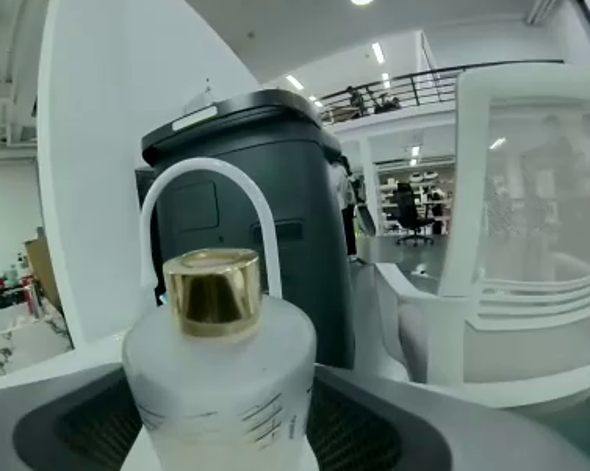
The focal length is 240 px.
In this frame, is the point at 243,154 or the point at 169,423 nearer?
the point at 169,423

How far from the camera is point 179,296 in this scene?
58mm

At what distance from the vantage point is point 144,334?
0.207ft

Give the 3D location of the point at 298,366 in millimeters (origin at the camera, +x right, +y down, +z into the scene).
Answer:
(2, 39, 65)

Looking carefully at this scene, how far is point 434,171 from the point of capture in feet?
17.99

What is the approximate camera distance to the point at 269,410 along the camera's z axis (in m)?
0.06

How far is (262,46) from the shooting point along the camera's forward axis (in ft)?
15.03

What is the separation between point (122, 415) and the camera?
0.05 m

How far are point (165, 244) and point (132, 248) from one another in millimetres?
114

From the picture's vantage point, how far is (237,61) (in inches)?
108.97

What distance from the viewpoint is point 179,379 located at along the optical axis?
5.2 centimetres

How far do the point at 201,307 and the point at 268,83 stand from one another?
6.98 meters

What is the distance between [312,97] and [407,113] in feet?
8.19

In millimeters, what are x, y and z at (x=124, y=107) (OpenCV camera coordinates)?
(-478, -401, 538)

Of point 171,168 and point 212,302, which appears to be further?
point 171,168

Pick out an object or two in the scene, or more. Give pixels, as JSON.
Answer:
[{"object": "frosted glass bottle", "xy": [218, 391]}]

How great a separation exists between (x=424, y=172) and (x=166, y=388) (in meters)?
6.55

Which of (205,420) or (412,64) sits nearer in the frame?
(205,420)
